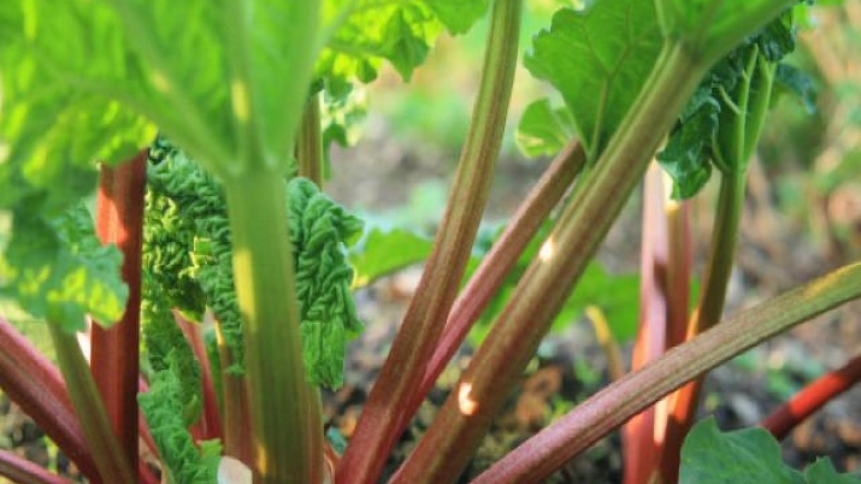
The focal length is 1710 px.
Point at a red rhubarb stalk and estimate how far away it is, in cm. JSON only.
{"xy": [124, 330], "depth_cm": 92.4}
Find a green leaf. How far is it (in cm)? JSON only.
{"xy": [323, 279], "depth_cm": 88.7}
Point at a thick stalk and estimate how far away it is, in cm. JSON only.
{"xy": [719, 251], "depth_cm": 103.3}
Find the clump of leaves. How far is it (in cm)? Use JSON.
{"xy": [208, 265], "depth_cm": 91.6}
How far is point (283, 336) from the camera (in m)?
0.828
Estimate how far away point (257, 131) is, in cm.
78.1
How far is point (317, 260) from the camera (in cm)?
88.8
